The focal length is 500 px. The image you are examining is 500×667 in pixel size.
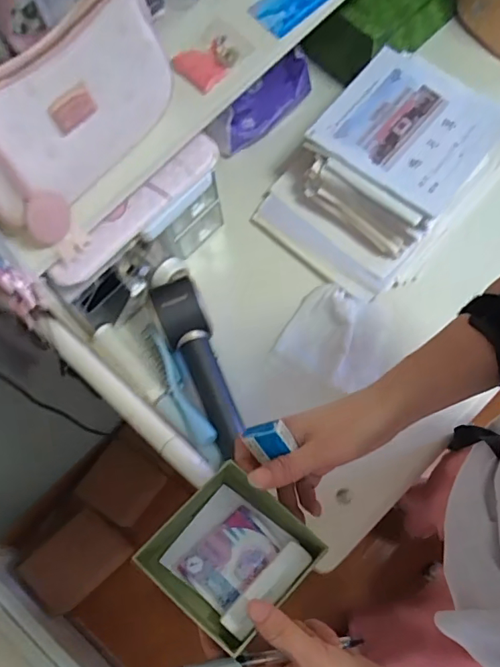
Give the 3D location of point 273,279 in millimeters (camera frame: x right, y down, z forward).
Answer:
(34, -54, 732)

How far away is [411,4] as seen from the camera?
75.8cm

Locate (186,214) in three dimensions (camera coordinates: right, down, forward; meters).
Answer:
(-0.071, -0.118, 0.652)

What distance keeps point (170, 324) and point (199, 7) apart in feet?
1.101

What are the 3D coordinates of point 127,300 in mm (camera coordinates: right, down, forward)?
(-146, -22, 646)

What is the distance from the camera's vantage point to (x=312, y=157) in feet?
2.260

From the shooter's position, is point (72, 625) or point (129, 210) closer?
point (129, 210)

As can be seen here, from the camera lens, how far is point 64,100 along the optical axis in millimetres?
520

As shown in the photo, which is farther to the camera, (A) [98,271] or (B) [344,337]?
(B) [344,337]

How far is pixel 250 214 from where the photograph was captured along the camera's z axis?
0.730 meters

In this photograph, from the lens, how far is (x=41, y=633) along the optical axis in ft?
3.465

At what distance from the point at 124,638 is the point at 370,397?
3.593ft

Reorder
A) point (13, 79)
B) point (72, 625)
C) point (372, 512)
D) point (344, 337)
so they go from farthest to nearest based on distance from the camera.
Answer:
point (72, 625)
point (344, 337)
point (372, 512)
point (13, 79)

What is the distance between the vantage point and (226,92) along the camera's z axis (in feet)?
2.061

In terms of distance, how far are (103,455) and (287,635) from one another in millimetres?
981

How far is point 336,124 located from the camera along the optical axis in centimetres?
68.8

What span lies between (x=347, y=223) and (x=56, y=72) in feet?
1.142

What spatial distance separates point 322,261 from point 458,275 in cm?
17.8

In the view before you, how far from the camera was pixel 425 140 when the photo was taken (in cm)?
66.8

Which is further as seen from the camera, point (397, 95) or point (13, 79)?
point (397, 95)

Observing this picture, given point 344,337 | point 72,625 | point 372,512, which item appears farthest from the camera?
point 72,625

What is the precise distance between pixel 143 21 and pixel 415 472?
0.514m

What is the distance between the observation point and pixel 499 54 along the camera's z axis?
81.5cm
